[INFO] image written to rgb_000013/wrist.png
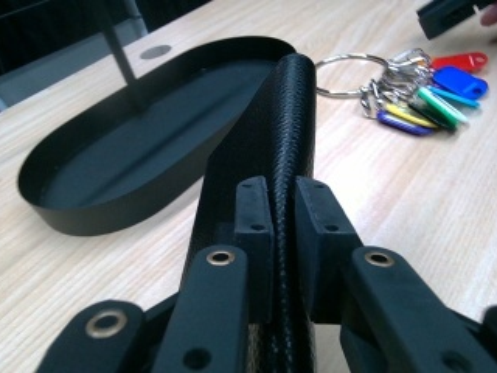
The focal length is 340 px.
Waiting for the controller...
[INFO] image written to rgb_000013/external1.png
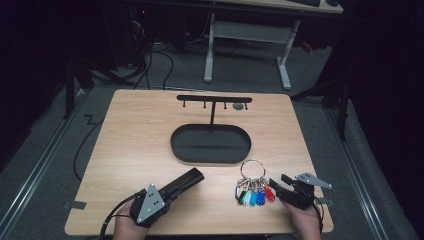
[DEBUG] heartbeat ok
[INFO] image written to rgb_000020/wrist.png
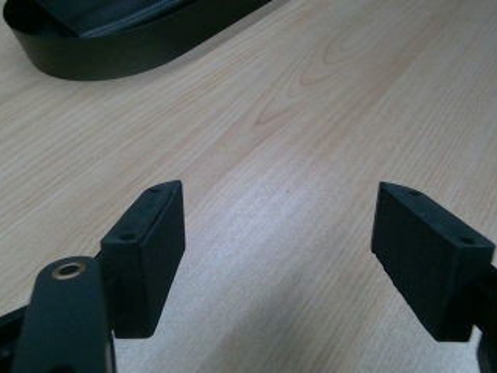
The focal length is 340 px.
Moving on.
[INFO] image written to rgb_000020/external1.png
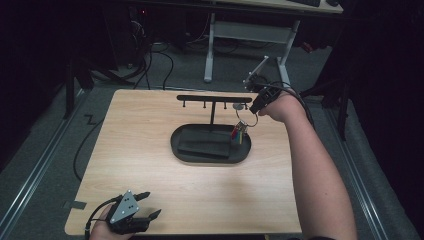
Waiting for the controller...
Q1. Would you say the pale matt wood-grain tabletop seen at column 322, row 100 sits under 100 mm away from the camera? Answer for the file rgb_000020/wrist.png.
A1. No.

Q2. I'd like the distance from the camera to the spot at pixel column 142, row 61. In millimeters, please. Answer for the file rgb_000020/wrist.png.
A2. Approximately 233 mm.

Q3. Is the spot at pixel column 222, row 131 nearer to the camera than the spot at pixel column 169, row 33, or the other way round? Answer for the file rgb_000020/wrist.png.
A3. The spot at pixel column 222, row 131.

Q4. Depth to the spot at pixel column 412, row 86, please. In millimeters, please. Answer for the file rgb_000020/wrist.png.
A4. Approximately 211 mm.

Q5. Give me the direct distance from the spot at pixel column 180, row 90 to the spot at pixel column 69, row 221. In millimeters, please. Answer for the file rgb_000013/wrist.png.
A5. Approximately 211 mm.

